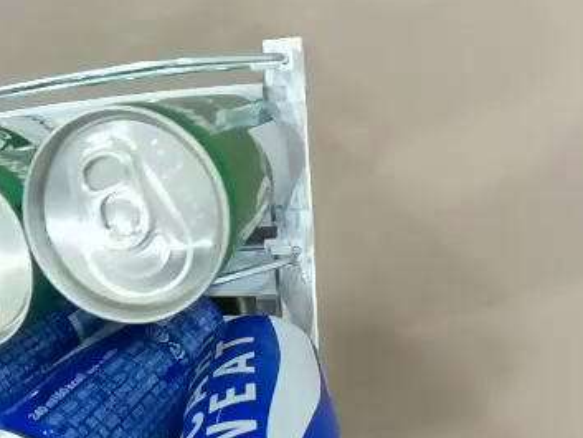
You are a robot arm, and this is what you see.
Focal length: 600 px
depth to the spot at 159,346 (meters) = 0.20
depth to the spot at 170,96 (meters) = 0.25
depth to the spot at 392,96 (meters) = 0.26
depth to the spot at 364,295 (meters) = 0.28
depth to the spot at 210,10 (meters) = 0.26
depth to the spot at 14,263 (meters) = 0.14
